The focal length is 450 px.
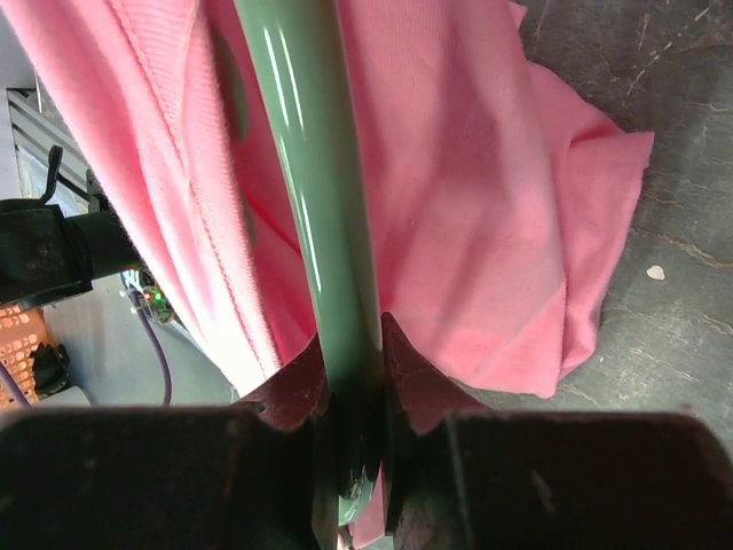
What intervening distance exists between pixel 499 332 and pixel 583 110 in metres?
0.115

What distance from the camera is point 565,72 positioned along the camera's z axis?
200mm

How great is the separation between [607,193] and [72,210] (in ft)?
1.901

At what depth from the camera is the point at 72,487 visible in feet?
0.104

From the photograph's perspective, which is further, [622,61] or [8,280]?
[8,280]

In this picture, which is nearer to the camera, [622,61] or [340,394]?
[340,394]

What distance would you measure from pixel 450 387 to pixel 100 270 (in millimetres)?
417

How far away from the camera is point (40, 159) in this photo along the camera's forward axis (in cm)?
56.8

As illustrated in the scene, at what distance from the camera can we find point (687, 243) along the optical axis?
0.192 meters

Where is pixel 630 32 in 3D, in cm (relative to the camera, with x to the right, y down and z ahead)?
(10.9, -10.0, 18.2)

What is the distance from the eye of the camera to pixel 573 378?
0.785ft

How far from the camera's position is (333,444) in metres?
0.094

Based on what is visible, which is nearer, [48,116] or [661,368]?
[661,368]

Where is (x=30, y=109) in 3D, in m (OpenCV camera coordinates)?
(-0.418, -0.207, 0.550)

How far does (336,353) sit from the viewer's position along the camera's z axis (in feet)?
0.276

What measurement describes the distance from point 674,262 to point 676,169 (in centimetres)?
4.1

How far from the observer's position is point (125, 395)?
24.67 inches

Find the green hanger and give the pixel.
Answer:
[315, 172]
